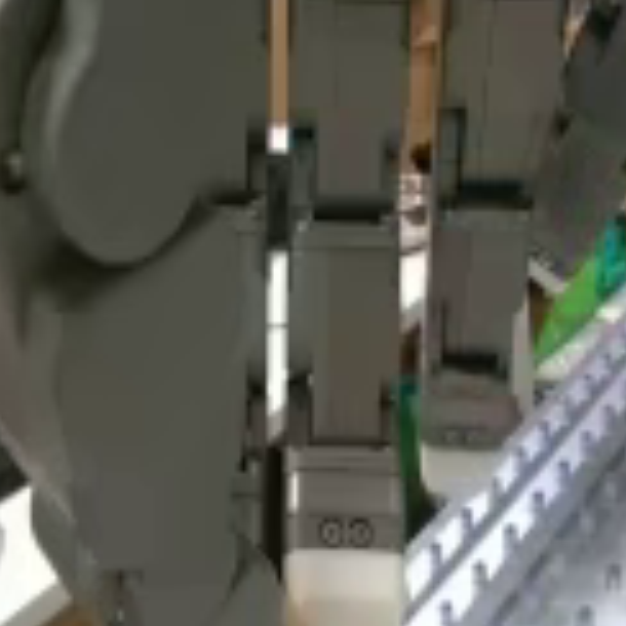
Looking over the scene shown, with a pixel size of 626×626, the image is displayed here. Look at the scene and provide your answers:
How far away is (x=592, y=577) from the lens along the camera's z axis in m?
0.293

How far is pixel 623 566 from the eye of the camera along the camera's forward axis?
29.2cm

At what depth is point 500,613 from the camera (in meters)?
0.290

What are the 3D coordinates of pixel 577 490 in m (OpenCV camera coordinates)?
(0.130, 0.066, 0.341)

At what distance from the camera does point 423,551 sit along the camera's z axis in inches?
12.91

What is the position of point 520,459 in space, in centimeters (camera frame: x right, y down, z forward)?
(11.1, 5.9, 37.1)

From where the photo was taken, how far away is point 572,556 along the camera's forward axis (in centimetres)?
30.6

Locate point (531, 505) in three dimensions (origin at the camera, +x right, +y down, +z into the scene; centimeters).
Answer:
(10.7, 7.1, 34.0)

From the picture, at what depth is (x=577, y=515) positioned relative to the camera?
0.327 m

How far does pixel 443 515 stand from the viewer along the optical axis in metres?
0.347

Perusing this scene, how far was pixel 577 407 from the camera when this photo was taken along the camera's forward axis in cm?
39.9

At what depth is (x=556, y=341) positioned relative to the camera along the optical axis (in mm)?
2027
